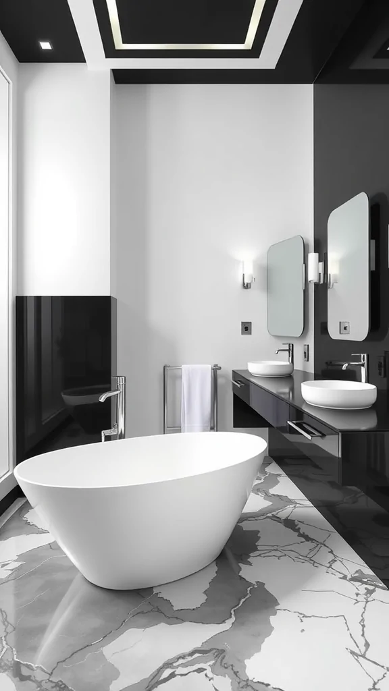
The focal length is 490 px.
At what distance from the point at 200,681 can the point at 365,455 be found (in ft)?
3.05

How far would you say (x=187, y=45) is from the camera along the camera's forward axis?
3238 mm

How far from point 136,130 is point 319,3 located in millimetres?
1589

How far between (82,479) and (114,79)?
296cm

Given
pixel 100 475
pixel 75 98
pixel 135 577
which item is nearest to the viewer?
pixel 135 577

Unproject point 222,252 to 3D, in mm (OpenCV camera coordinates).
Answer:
(224, -746, 3875)

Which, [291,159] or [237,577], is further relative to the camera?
[291,159]

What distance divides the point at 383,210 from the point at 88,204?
1.98m

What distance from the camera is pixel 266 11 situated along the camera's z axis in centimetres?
287

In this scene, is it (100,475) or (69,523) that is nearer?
(69,523)

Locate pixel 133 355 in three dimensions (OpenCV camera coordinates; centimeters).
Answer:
(-49, 8, 387)

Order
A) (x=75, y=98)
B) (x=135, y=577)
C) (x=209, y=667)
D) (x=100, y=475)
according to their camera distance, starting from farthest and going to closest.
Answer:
(x=75, y=98) > (x=100, y=475) > (x=135, y=577) > (x=209, y=667)

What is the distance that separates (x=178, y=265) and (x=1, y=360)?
4.98 feet

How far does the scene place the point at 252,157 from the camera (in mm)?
3863

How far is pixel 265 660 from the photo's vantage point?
1.62m

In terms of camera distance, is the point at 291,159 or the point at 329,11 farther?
the point at 291,159

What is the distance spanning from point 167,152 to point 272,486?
2660 millimetres

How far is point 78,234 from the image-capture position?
3.45 meters

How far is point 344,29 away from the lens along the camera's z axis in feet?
9.98

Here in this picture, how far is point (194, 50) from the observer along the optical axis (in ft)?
10.8

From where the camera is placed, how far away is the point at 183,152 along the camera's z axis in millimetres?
3844

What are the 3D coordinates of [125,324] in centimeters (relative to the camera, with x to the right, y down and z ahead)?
(-54, -17, 386)

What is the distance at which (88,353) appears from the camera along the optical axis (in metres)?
3.41
